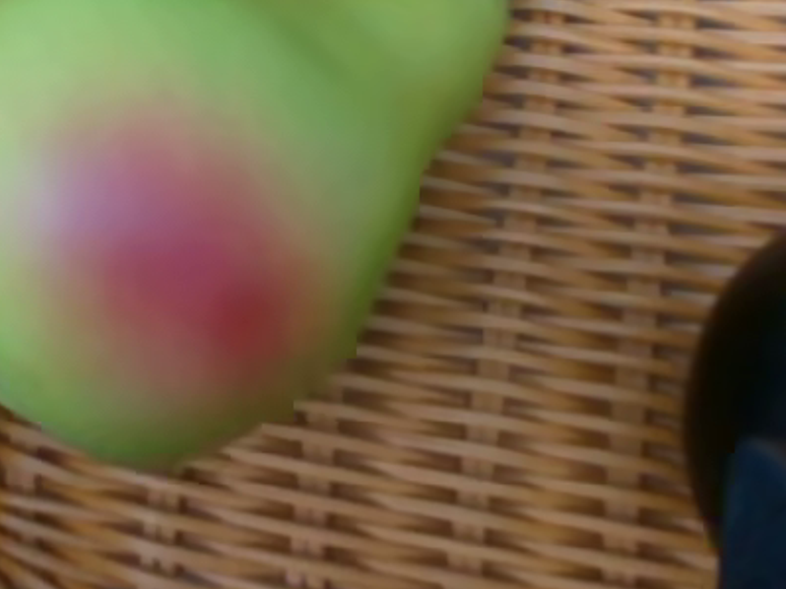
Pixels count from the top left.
What is the separation between the fingertips and the orange basket at (546,477)?
A) 16.9 centimetres
B) 9.0 centimetres
Answer:
B)
How far is the fingertip position from the dark mangosteen at (783,329)?
A) 7.4 centimetres
B) 5.0 centimetres
C) 3.4 centimetres
D) 2.4 centimetres
Answer:
A)
